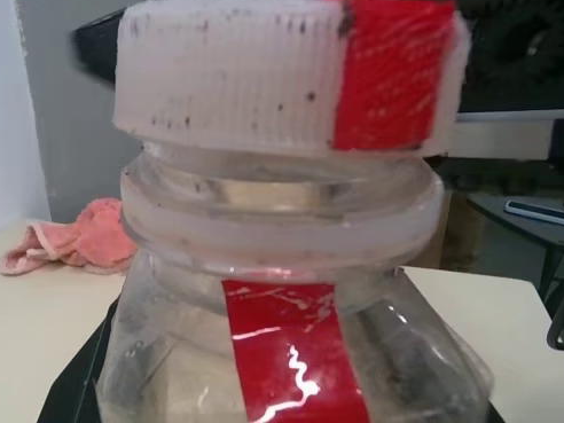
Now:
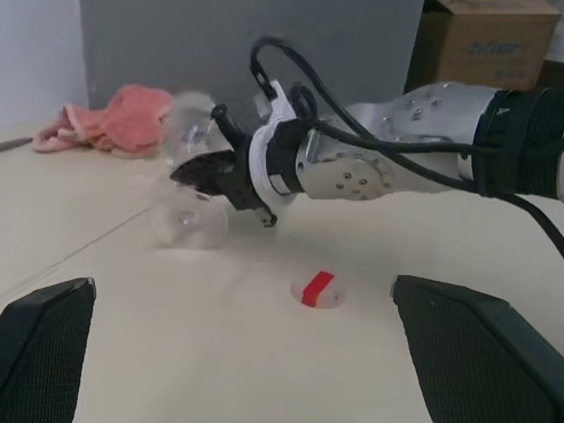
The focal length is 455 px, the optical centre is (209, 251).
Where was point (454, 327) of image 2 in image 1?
on the gripper
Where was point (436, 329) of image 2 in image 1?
on the gripper
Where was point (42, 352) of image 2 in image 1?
on the gripper
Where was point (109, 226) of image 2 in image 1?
hidden
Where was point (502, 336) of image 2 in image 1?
on the gripper
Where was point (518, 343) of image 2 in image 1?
on the gripper
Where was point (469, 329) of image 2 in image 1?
on the gripper
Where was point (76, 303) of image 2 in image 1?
on the gripper
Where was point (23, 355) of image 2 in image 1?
on the gripper
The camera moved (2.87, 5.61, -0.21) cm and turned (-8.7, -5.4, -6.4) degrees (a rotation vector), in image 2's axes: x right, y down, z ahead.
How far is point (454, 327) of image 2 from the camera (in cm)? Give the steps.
Match in image 1: it moves with the camera, so can't triangulate
Estimated depth ≈ 8.0 cm
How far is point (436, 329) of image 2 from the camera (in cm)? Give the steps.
Match in image 1: it moves with the camera, so can't triangulate
Estimated depth ≈ 8.6 cm
